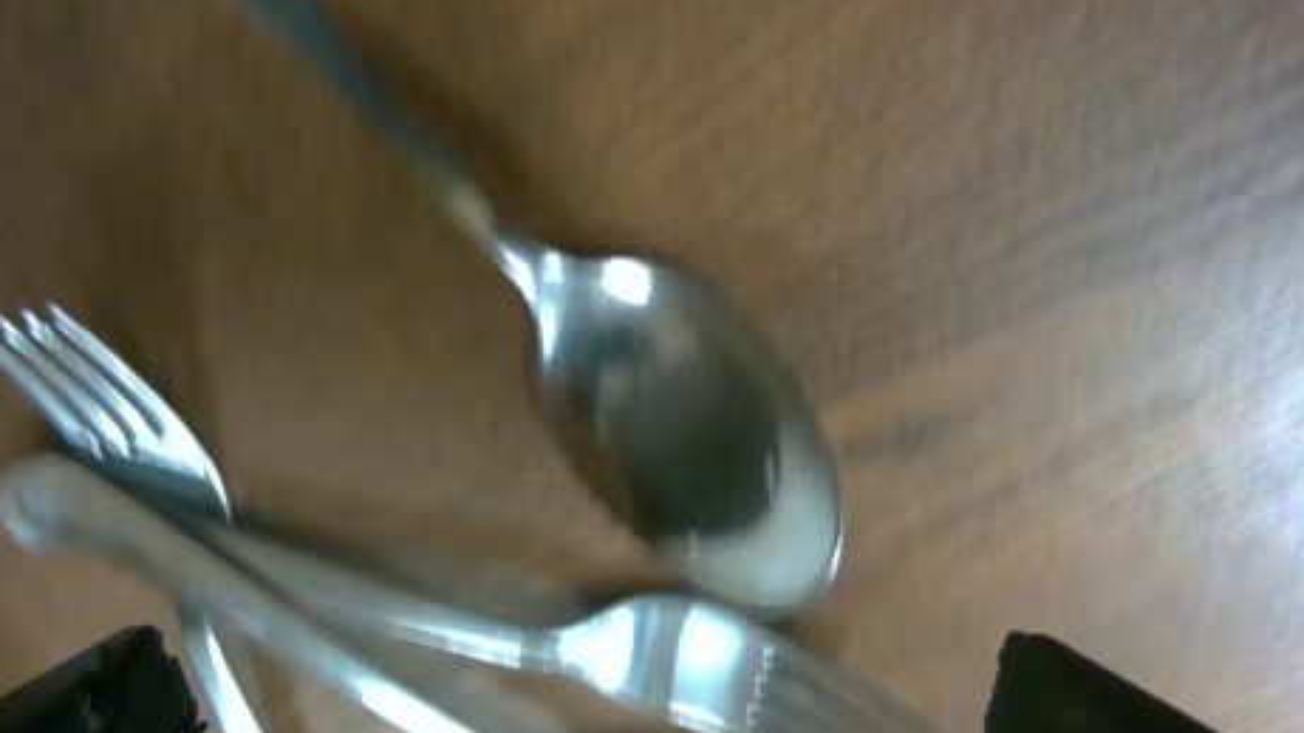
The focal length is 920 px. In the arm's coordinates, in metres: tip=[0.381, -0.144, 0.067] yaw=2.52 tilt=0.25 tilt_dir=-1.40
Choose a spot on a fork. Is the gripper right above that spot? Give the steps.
Fork: pixel (680, 658)
Spot straight below the gripper: (658, 428)
Offset right in the image ≈ 0.006 m
Offset up in the image ≈ -0.048 m
Image right, in the arm's axes = (cos(yaw), sin(yaw)) = (cos(2.52), sin(2.52)) = (-0.813, 0.582)
Image up, in the arm's axes = (-sin(yaw), cos(yaw)) = (-0.582, -0.813)
Move = offset right * image right + offset up * image up = 0.006 * (-0.813, 0.582) + (-0.048) * (-0.582, -0.813) = (0.023, 0.043) m
Target = tip + move = (0.381, -0.144) + (0.023, 0.043) = (0.404, -0.101) m
Distance to move = sqrt(0.023^2 + 0.043^2) = 0.049 m
Lined up (within 0.02 m)? 0.049 >= 0.02, so no
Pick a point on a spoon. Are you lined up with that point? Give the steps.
Spoon: pixel (674, 403)
Spot straight below the gripper: (658, 428)
Offset right in the image ≈ 0.003 m
Offset up in the image ≈ 0.005 m
Image right, in the arm's axes = (cos(yaw), sin(yaw)) = (cos(2.52), sin(2.52)) = (-0.813, 0.582)
Image up, in the arm's axes = (-sin(yaw), cos(yaw)) = (-0.582, -0.813)
Move = offset right * image right + offset up * image up = 0.003 * (-0.813, 0.582) + 0.005 * (-0.582, -0.813) = (-0.005, -0.002) m
Target = tip + move = (0.381, -0.144) + (-0.005, -0.002) = (0.376, -0.146) m
Distance to move = sqrt((-0.005)^2 + (-0.002)^2) = 0.005 m
Lined up (within 0.02 m)? 0.005 < 0.02, so yes
